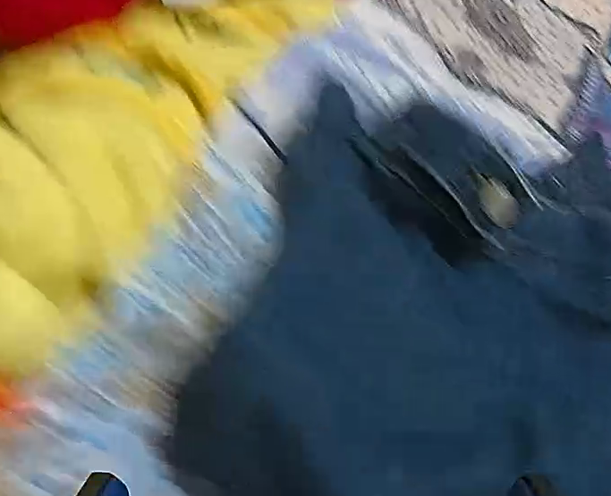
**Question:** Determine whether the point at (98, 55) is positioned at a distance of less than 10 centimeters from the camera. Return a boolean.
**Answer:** False

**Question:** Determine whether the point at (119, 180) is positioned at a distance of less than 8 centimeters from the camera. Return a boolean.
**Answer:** False

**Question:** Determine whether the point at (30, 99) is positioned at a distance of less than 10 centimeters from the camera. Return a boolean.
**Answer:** False

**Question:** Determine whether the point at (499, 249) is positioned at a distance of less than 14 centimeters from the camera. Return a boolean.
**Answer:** False

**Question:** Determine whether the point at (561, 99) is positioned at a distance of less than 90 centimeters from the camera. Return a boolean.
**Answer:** True

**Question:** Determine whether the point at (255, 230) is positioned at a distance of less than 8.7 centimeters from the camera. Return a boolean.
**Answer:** False

